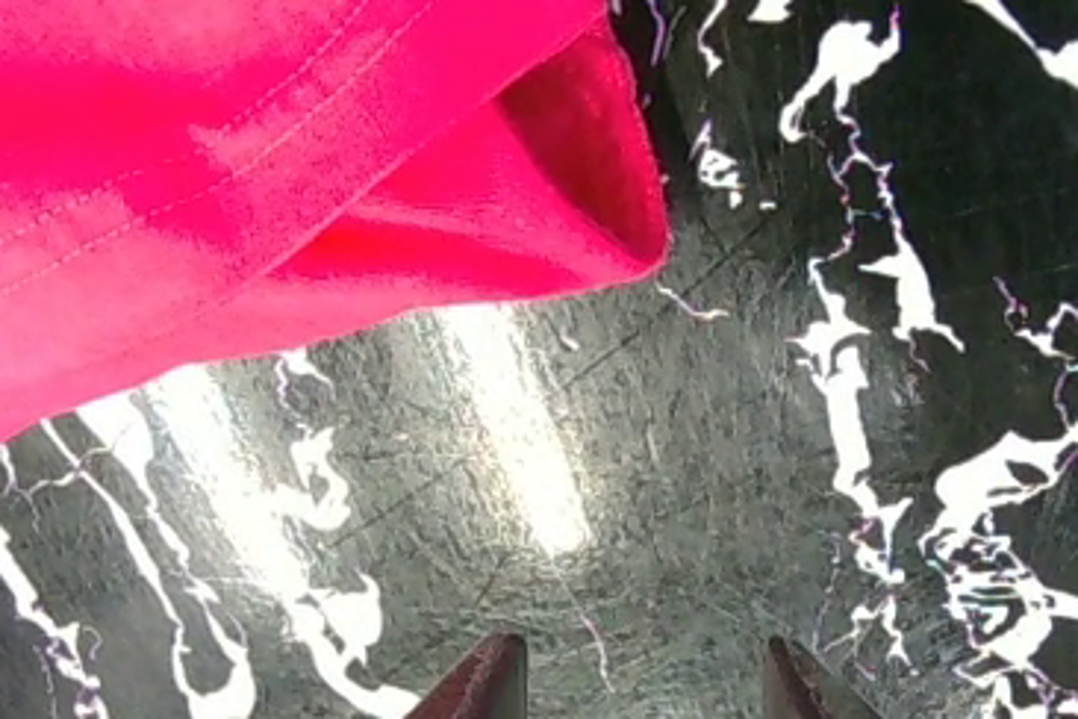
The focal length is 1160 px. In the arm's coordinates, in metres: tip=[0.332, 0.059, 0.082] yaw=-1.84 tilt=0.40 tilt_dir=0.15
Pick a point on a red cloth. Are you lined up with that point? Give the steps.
Red cloth: at (101, 89)
Going straight down, the gripper lands at: (712, 424)
Error right in the picture: about -0.089 m
Error up in the picture: about 0.063 m
Picture right, in the arm's axes = (cos(yaw), sin(yaw)) = (cos(-1.84), sin(-1.84)) = (-0.266, -0.964)
Picture up, in the arm's axes = (-sin(yaw), cos(yaw)) = (0.964, -0.266)
Move = error right * picture right + error up * picture up = -0.089 * (-0.266, -0.964) + 0.063 * (0.964, -0.266) = (0.084, 0.069) m
Goal = tip + move = (0.332, 0.059) + (0.084, 0.069) = (0.416, 0.128) m
Length of the move = sqrt(0.084^2 + 0.069^2) = 0.109 m
Lined up (within 0.02 m)? 0.109 >= 0.02, so no
